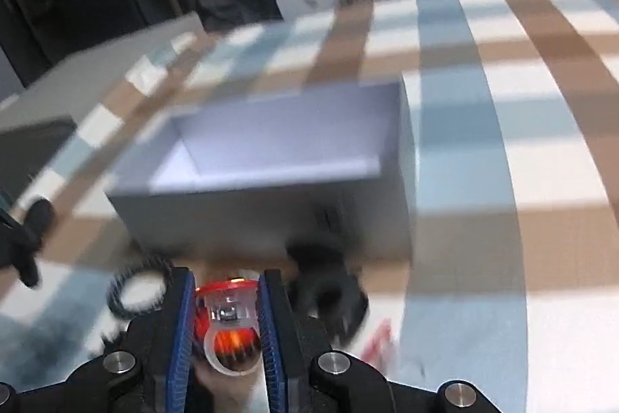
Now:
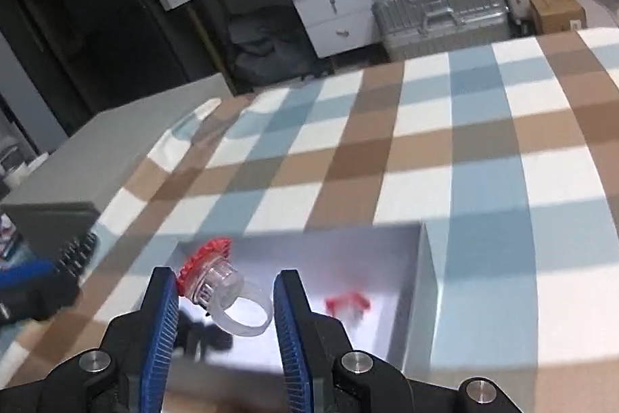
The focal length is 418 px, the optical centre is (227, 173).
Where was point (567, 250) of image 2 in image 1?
[530, 128]
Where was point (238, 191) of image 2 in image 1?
[215, 104]
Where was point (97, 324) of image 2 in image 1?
[75, 222]
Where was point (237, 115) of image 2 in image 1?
[211, 47]
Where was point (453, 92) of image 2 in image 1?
[420, 24]
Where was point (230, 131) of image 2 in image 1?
[205, 59]
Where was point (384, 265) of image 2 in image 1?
[365, 125]
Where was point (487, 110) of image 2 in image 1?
[452, 36]
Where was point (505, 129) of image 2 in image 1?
[468, 50]
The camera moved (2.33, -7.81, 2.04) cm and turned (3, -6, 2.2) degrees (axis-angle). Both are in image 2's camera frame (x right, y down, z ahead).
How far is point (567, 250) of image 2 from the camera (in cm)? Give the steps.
Match in image 1: (530, 128)
Lens distortion: too large to triangulate
Depth ≈ 19.7 cm
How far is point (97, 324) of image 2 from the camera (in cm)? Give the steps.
Match in image 1: (75, 222)
Lens distortion: too large to triangulate
Depth ≈ 37.6 cm
